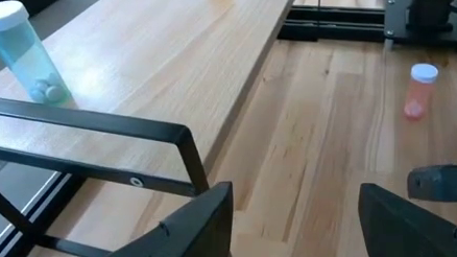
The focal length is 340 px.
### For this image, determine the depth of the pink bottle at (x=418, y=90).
36.8 cm

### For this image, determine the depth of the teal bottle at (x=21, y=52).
19.5 cm

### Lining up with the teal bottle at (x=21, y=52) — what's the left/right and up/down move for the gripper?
left 15.6 cm and up 3.7 cm

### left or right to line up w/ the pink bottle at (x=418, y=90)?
right

